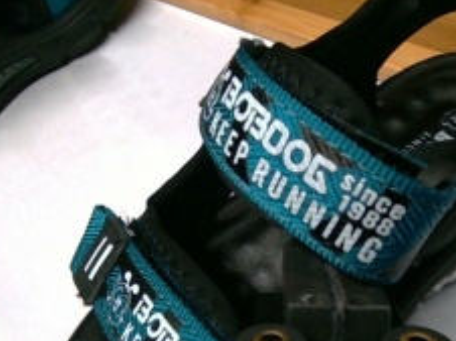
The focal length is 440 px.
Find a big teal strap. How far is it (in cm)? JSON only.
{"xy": [350, 206], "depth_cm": 7.7}
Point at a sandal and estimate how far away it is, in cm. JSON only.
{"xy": [386, 204], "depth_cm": 7.5}
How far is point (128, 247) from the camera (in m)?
0.108
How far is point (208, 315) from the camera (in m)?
0.089
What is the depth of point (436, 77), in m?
0.129
